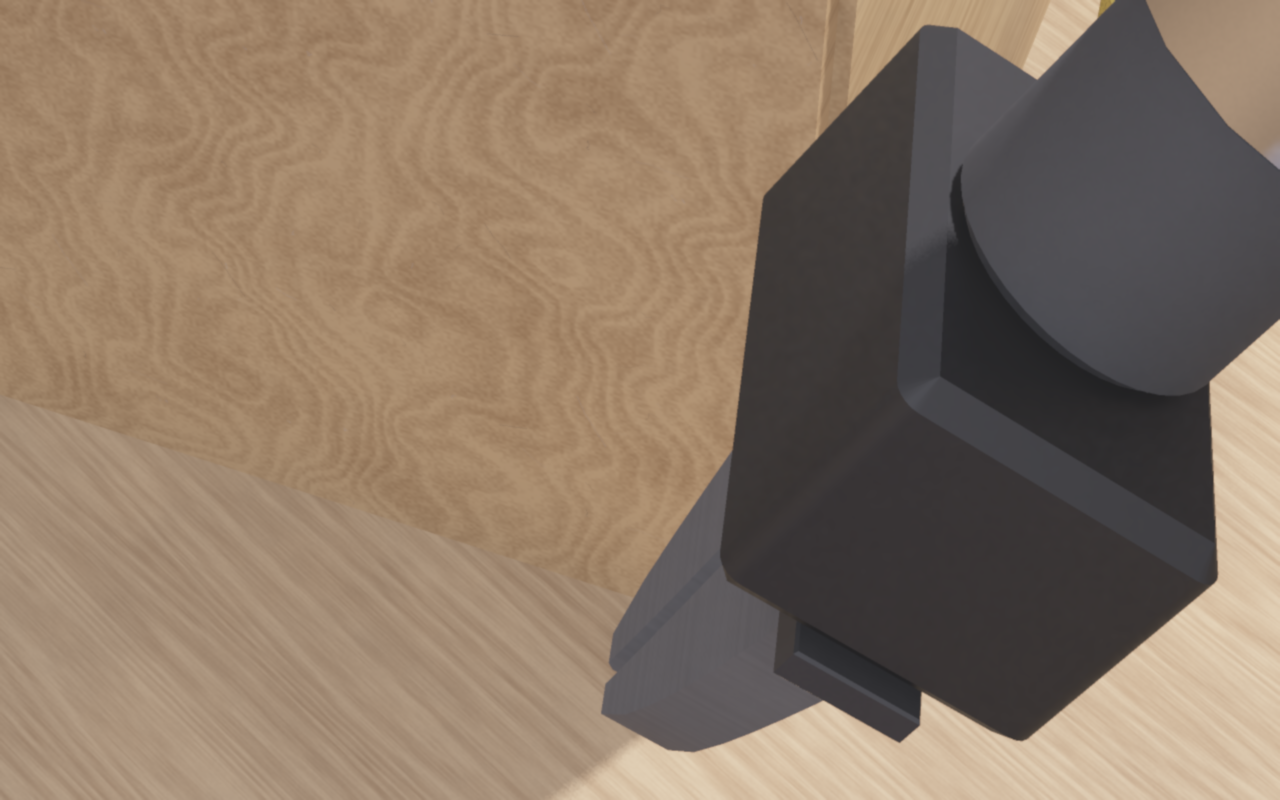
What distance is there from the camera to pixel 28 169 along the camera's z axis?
737mm

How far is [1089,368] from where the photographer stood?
467 mm

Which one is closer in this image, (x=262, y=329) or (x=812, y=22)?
(x=812, y=22)

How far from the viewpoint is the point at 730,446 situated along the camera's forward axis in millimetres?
722

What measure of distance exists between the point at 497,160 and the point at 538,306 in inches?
1.78

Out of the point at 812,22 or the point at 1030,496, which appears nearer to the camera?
the point at 1030,496

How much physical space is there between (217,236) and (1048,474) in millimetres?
319

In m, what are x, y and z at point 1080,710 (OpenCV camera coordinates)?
(0.103, 0.073, 0.767)

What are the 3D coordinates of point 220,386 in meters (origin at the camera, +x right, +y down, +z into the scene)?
(-0.100, -0.003, 0.778)

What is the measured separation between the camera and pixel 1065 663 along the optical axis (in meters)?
0.475

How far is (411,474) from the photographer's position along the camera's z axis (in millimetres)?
777

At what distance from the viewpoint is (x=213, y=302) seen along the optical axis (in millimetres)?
752

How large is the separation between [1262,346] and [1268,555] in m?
0.065

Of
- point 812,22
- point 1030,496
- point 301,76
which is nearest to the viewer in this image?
point 1030,496

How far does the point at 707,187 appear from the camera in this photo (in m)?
0.656

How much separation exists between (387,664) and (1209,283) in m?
0.355

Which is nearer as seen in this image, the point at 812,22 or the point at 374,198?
the point at 812,22

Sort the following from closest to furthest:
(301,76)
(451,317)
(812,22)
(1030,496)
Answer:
1. (1030,496)
2. (812,22)
3. (301,76)
4. (451,317)

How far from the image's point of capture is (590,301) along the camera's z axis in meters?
0.699

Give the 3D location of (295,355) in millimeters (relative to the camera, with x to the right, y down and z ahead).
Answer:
(-80, -10, 756)

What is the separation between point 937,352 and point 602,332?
26.0 cm

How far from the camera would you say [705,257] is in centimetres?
67.4

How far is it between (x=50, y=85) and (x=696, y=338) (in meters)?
0.151
